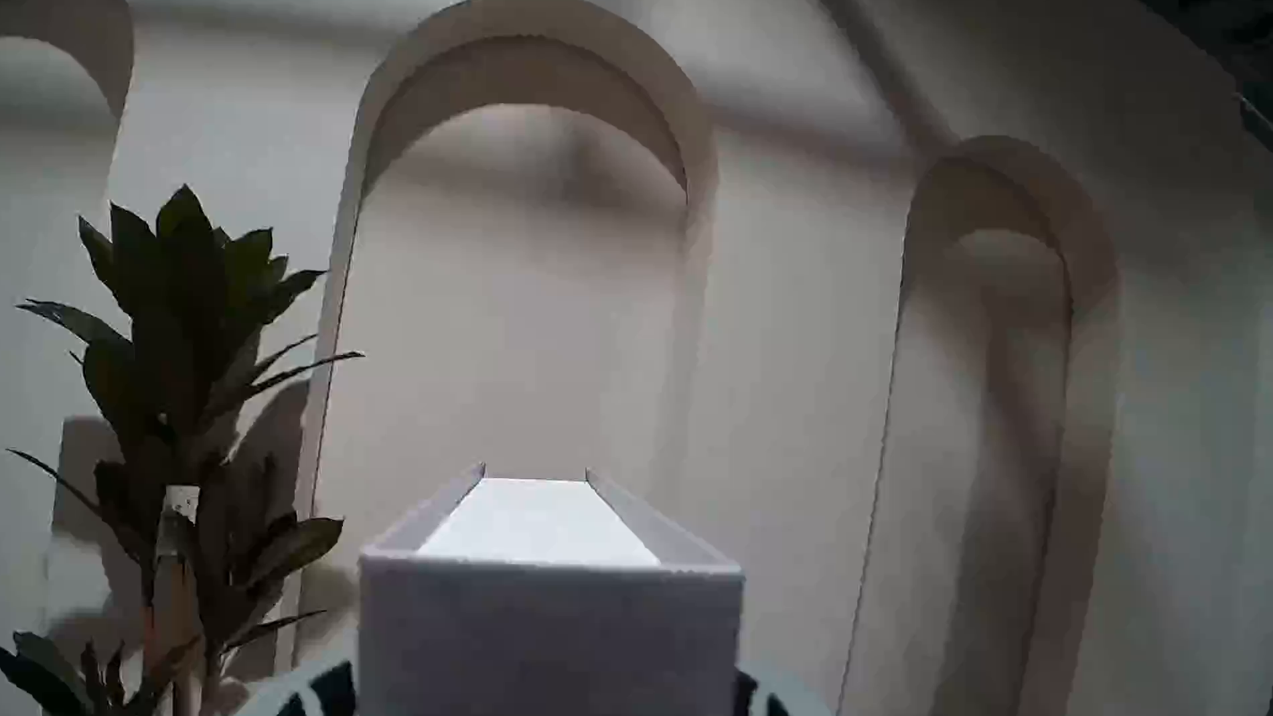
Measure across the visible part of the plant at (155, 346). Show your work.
Real span ≈ 71.5 cm
Edges: (80, 220), (291, 572)
Apparent span = √((291 - 80)² + (572 - 220)²) = 410 px
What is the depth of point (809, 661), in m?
1.471
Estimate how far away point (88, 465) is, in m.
1.239
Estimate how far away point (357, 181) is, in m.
1.417
